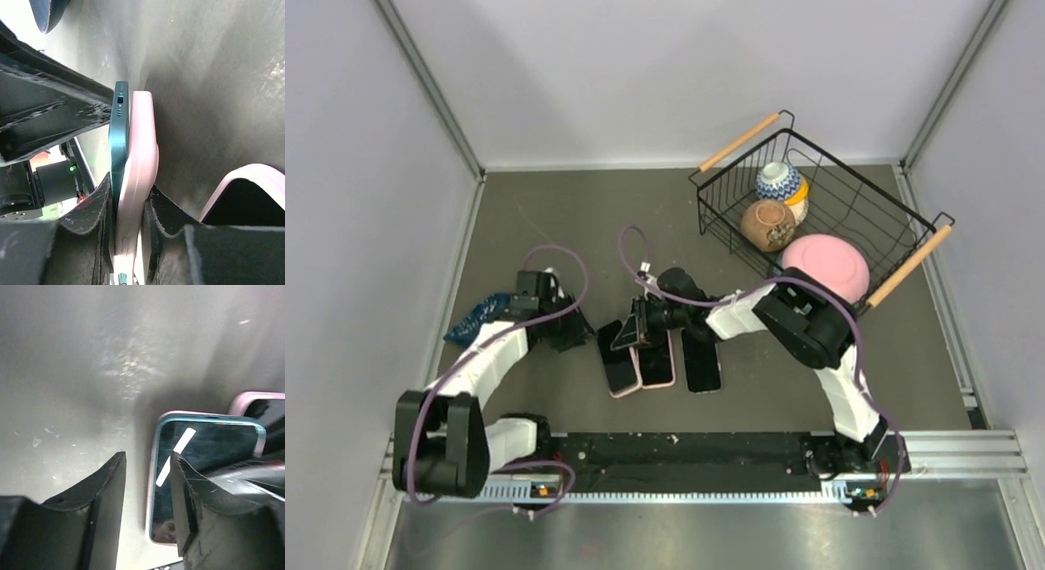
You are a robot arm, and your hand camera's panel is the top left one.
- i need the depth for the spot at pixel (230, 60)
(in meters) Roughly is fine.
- Roughly 0.09 meters
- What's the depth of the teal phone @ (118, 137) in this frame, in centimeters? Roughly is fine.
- Roughly 9 centimeters
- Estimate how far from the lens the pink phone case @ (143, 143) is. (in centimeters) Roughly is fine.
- Roughly 10 centimeters
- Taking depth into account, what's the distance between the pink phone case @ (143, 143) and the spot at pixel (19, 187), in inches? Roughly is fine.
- Roughly 11 inches
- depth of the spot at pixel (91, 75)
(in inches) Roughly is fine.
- Roughly 10 inches
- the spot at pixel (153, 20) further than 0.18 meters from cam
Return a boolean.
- False
